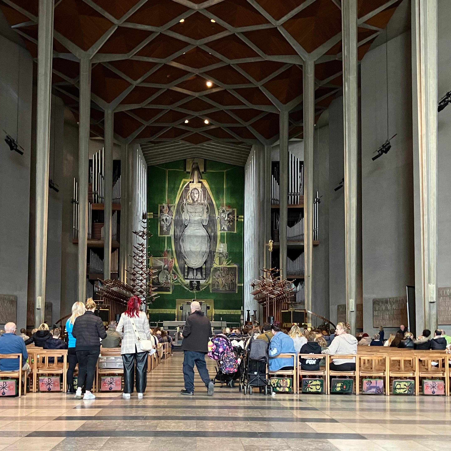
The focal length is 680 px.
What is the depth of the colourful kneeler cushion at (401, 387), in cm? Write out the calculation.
Edge pixels: (391, 387), (415, 387)
True size ≈ 31.1 cm
Size in the image = 415 − 391 = 24 px
Depth = focal length × true size / size in the image = 680 × 31.1 / 24 = 881.2 cm
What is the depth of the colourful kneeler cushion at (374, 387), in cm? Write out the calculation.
Edge pixels: (361, 386), (384, 386)
True size ≈ 29.7 cm
Size in the image = 384 − 361 = 23 px
Depth = focal length × true size / size in the image = 680 × 29.7 / 23 = 878.1 cm
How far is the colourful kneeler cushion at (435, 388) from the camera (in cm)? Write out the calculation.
Edge pixels: (422, 387), (445, 387)
True size ≈ 29.7 cm
Size in the image = 445 − 422 = 23 px
Depth = focal length × true size / size in the image = 680 × 29.7 / 23 = 878.1 cm
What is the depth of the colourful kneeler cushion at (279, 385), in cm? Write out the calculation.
Edge pixels: (269, 383), (293, 383)
True size ≈ 30.9 cm
Size in the image = 293 − 269 = 24 px
Depth = focal length × true size / size in the image = 680 × 30.9 / 24 = 875.5 cm
